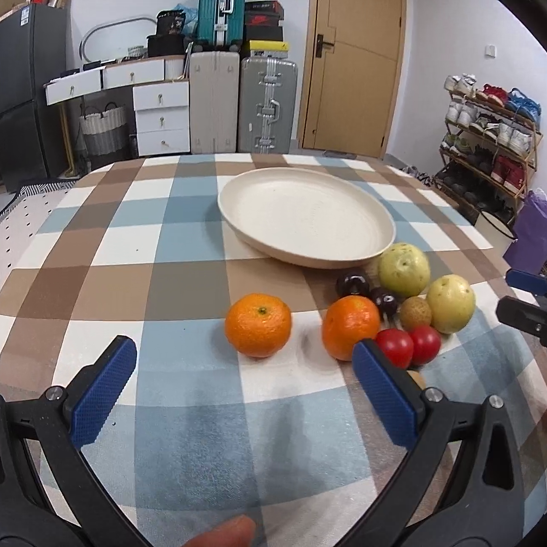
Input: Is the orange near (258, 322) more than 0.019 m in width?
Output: Yep.
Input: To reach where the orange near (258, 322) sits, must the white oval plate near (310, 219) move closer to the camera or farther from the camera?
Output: Closer.
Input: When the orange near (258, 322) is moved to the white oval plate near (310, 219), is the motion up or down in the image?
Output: Up.
